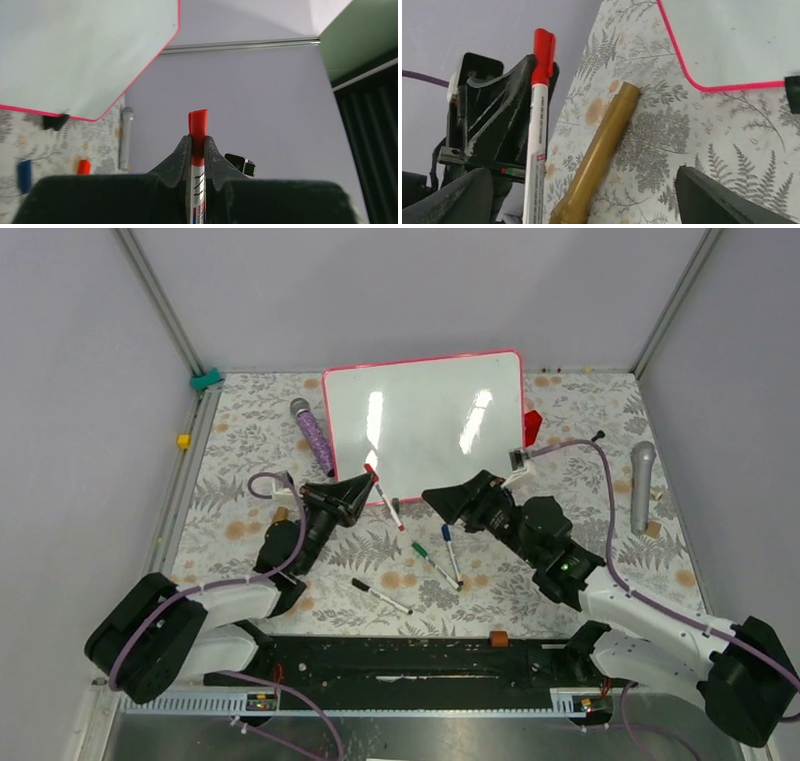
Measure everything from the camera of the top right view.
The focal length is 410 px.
the marker at x=536, y=144 offset from the jaw tips along pointing direction:
6.6 cm.
range to the gold cylinder at x=594, y=163 from gripper tips:
39.1 cm.
the marker at x=536, y=144 left/right of gripper:
Left.
